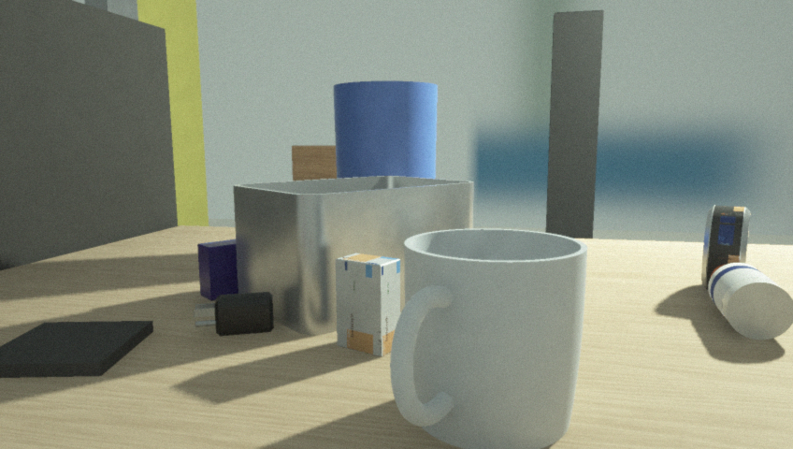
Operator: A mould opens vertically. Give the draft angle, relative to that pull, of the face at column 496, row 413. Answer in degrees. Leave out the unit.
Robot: 5
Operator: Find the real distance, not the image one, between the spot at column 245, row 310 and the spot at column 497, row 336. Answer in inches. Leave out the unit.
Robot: 9
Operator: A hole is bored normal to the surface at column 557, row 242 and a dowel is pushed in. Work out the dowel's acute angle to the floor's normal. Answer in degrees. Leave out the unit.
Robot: 90
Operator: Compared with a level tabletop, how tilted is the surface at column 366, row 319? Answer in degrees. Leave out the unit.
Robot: 90
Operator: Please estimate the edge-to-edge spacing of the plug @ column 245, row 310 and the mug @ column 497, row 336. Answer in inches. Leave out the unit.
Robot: 6
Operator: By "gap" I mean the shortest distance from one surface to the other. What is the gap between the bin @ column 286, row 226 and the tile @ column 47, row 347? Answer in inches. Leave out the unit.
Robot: 3
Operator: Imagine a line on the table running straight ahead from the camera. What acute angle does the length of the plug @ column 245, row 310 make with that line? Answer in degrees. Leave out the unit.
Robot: 77
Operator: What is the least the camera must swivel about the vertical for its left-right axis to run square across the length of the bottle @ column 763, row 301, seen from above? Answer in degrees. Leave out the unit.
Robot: 19
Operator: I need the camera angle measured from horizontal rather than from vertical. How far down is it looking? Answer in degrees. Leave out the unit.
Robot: 9
